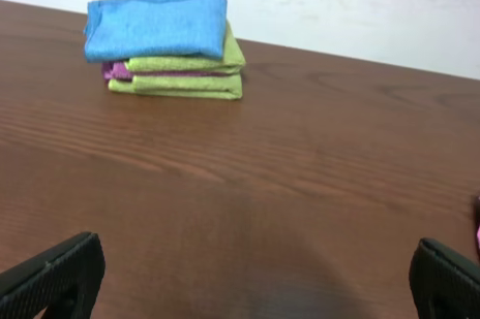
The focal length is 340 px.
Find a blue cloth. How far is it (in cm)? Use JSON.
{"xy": [163, 24], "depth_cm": 40.8}
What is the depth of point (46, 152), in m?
0.331
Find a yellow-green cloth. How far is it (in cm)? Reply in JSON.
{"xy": [205, 87], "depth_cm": 42.9}
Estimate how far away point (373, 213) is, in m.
0.321
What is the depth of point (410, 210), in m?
0.331
